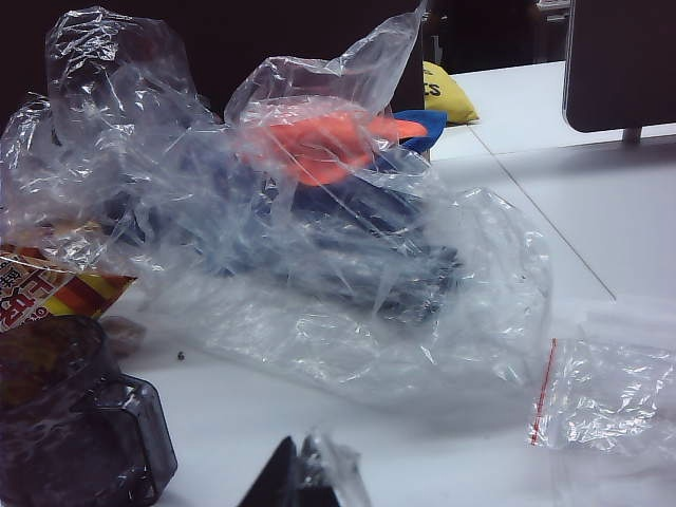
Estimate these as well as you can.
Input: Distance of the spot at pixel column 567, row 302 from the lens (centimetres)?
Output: The depth is 38.6 centimetres.
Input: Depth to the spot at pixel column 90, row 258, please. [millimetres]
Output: It's about 394 millimetres away.
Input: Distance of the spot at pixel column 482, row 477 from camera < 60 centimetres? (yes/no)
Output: yes
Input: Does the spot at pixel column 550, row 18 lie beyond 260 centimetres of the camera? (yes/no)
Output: yes
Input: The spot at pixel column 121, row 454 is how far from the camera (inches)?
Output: The depth is 9.6 inches.
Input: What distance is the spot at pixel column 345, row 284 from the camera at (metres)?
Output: Approximately 0.400 metres.
